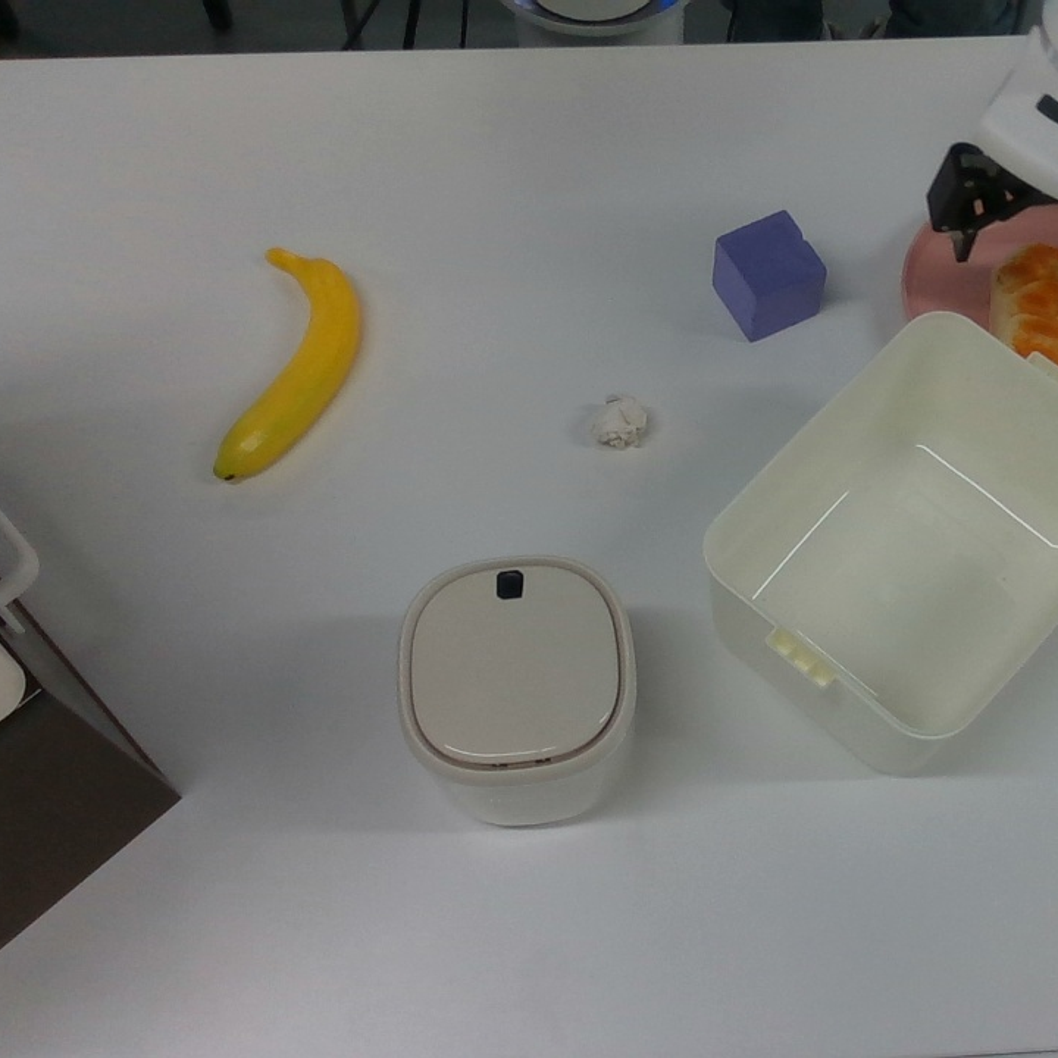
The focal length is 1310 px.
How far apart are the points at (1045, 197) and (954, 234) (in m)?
0.074
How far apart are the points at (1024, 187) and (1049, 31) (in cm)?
13.5
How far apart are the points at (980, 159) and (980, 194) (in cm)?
5.1
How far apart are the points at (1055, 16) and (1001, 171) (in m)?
0.132
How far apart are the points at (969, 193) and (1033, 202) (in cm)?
4.2
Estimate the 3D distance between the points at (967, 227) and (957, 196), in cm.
3.9
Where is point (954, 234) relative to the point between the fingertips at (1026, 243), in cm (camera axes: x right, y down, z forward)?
-5.6, 0.0, -2.9
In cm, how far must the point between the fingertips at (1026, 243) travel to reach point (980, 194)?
6.7
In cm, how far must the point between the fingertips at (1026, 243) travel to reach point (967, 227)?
7.0
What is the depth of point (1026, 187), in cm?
82.4
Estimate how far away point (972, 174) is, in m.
0.804
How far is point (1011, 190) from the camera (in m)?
0.827
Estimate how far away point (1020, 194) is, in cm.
82.6
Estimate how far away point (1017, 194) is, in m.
0.829
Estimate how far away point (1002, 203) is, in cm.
83.6
